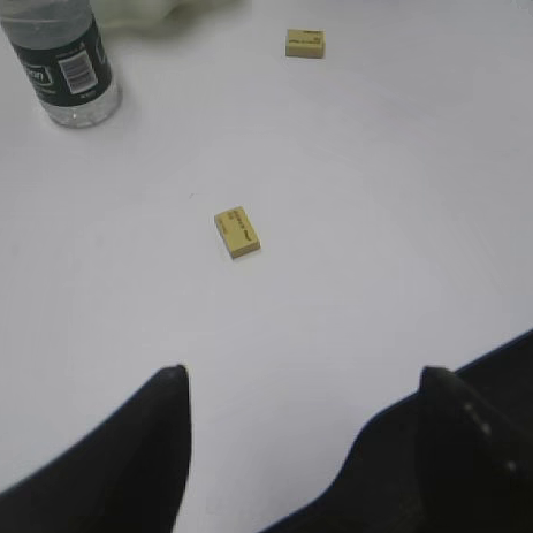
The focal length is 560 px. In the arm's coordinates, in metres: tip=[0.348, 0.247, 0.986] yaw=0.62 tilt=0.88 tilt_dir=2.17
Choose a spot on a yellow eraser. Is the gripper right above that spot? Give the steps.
Yellow eraser: pixel (234, 225)
Where the gripper would land: (283, 510)
Error right in the picture ≈ -0.037 m
Error up in the picture ≈ 0.175 m
Picture right, in the arm's axes = (cos(yaw), sin(yaw)) = (cos(0.62), sin(0.62)) = (0.814, 0.581)
Picture up, in the arm's axes = (-sin(yaw), cos(yaw)) = (-0.581, 0.814)
Move = error right · picture right + error up · picture up = -0.037 · (0.814, 0.581) + 0.175 · (-0.581, 0.814) = (-0.132, 0.121) m
Target = tip + move = (0.348, 0.247) + (-0.132, 0.121) = (0.216, 0.368) m
Distance to move = √((-0.132)² + 0.121²) = 0.179 m
Lined up (within 0.02 m)? 0.179 ≥ 0.02, so no
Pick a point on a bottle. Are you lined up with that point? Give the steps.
Bottle: pixel (52, 33)
Where the gripper would land: (283, 510)
Error right in the picture ≈ -0.156 m
Error up in the picture ≈ 0.274 m
Picture right, in the arm's axes = (cos(yaw), sin(yaw)) = (cos(0.62), sin(0.62)) = (0.814, 0.581)
Picture up, in the arm's axes = (-sin(yaw), cos(yaw)) = (-0.581, 0.814)
Move = error right · picture right + error up · picture up = -0.156 · (0.814, 0.581) + 0.274 · (-0.581, 0.814) = (-0.286, 0.132) m
Target = tip + move = (0.348, 0.247) + (-0.286, 0.132) = (0.062, 0.379) m
Distance to move = √((-0.286)² + 0.132²) = 0.315 m
Lined up (within 0.02 m)? 0.315 ≥ 0.02, so no
